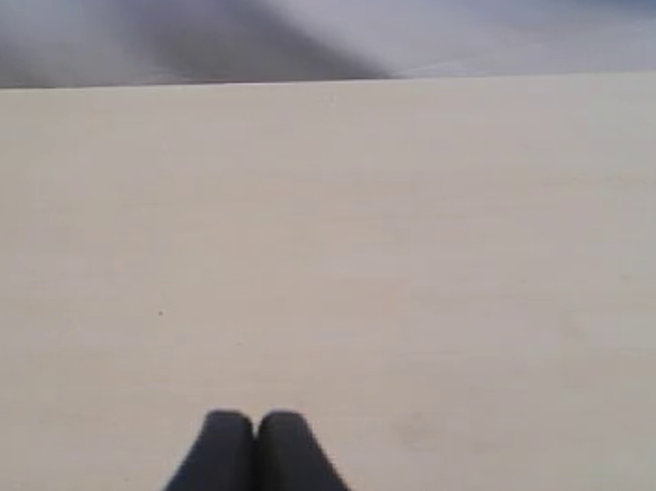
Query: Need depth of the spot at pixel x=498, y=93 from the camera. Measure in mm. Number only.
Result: 617
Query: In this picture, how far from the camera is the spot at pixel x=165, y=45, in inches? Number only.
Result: 31.8
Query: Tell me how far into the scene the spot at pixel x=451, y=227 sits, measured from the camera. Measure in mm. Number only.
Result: 484
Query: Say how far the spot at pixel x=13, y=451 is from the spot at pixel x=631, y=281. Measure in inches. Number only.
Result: 11.4
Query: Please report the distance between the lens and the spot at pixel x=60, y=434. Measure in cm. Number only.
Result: 35.4
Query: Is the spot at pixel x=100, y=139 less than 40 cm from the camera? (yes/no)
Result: No.
